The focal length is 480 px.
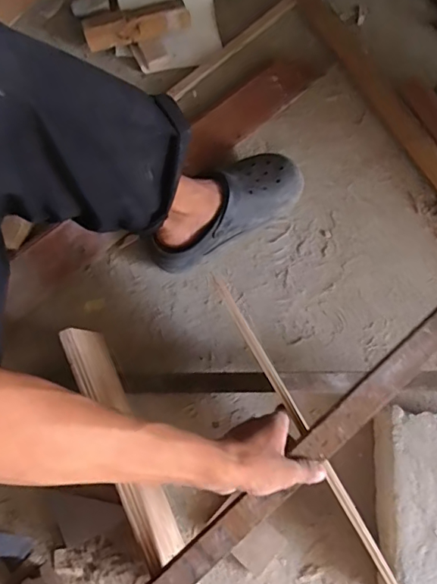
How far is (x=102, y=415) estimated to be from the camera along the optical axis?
379 mm

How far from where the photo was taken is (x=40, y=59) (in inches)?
13.76

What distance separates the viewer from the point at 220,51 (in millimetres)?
919

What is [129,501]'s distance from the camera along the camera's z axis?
1.747 feet

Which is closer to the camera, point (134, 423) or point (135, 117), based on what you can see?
point (134, 423)

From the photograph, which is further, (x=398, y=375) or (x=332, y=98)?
(x=332, y=98)

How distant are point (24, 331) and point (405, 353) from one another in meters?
0.526

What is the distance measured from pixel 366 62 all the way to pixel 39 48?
2.491 feet

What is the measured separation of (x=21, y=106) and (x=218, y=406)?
0.511 metres

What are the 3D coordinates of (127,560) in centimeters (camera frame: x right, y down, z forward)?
(-12.5, 36.8, 65.6)

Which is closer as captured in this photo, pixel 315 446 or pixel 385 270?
pixel 315 446

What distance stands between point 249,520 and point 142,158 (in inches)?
15.94

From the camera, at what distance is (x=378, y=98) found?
914 millimetres

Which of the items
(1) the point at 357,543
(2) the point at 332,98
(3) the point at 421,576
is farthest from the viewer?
(2) the point at 332,98

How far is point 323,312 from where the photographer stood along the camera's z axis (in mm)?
792

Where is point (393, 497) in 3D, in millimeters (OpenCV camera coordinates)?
(230, 272, 645)

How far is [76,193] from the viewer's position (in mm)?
468

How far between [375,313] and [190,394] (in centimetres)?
33.2

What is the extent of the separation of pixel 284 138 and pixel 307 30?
0.793 feet

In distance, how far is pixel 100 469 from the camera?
14.94 inches

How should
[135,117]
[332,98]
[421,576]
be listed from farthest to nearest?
[332,98] → [421,576] → [135,117]

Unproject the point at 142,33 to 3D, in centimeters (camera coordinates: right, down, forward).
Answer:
(-14.0, -47.3, 89.3)

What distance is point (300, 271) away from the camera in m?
0.810
